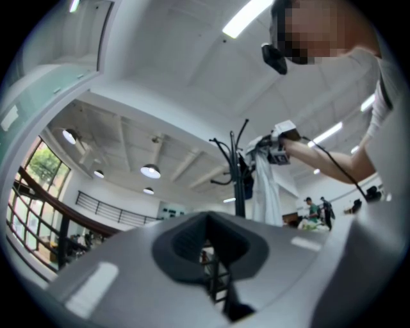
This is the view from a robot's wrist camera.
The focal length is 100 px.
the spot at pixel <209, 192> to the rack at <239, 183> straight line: 22 feet
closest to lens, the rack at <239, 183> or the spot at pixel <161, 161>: The rack at <239, 183>
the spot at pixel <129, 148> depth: 12 feet
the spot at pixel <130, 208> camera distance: 13 feet
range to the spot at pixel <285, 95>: 6 feet
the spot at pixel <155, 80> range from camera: 4 feet
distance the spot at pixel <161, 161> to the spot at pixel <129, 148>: 5 feet
